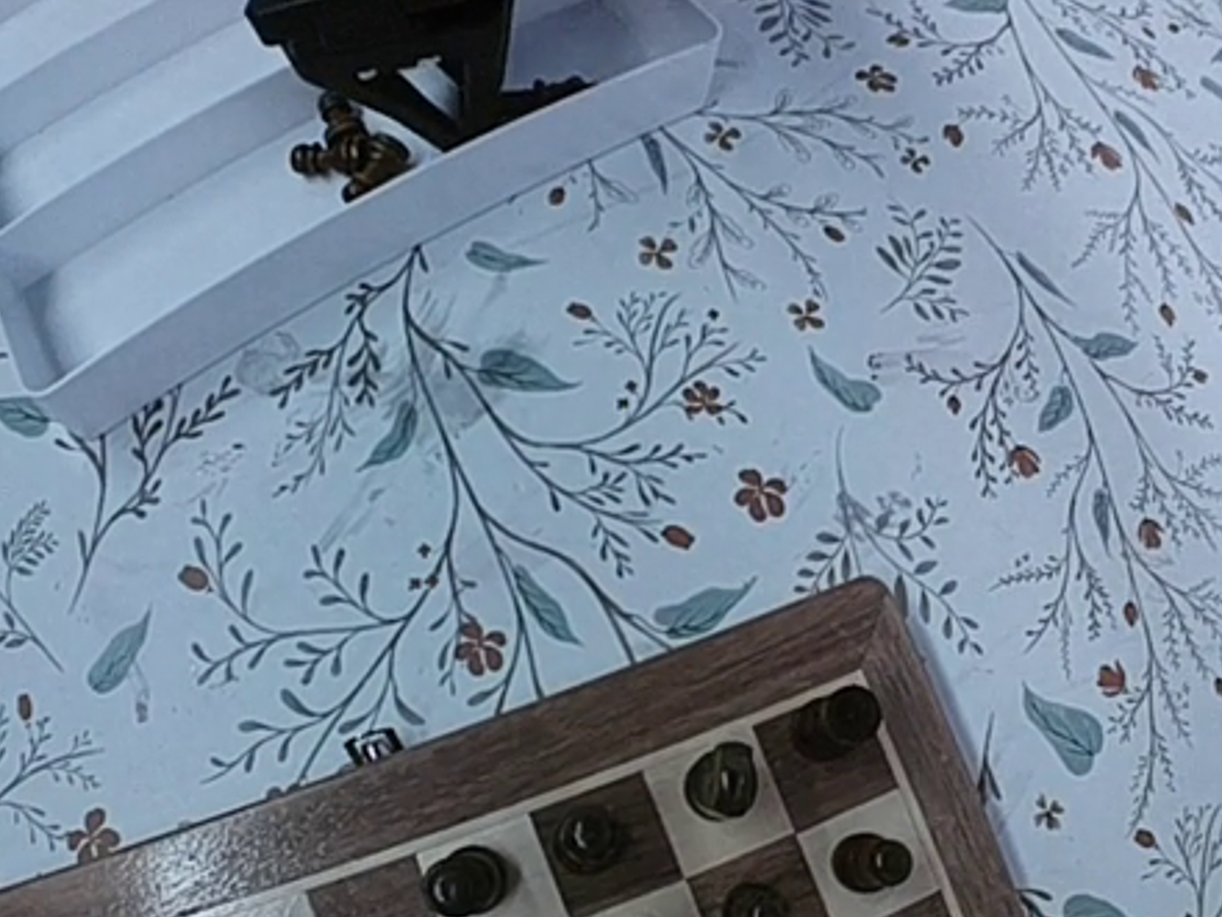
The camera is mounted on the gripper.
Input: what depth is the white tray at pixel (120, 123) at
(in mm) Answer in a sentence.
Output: The camera is separated from the white tray at pixel (120, 123) by 316 mm.
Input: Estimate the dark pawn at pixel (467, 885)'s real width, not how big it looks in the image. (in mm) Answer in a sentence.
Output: From the image, the width of the dark pawn at pixel (467, 885) is estimated at 21 mm.
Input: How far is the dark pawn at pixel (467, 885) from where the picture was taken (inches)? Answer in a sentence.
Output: The dark pawn at pixel (467, 885) appears at a camera distance of 8.5 in.
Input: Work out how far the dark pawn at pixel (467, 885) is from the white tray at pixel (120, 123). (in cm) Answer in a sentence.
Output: A string stretched from the dark pawn at pixel (467, 885) to the white tray at pixel (120, 123) would measure 32.0 cm.
